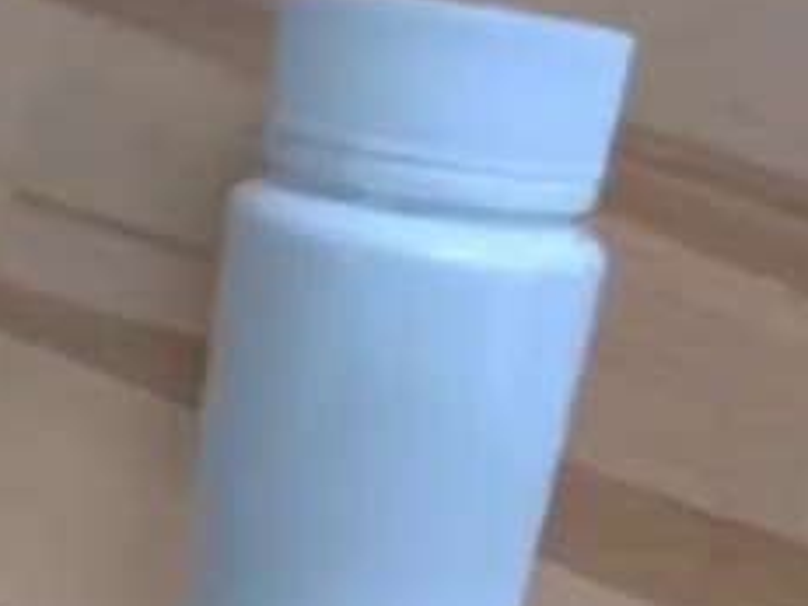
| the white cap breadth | 0.017 meters. |
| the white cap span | 0.032 meters. |
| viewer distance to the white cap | 0.100 meters. |
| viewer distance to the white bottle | 0.104 meters. |
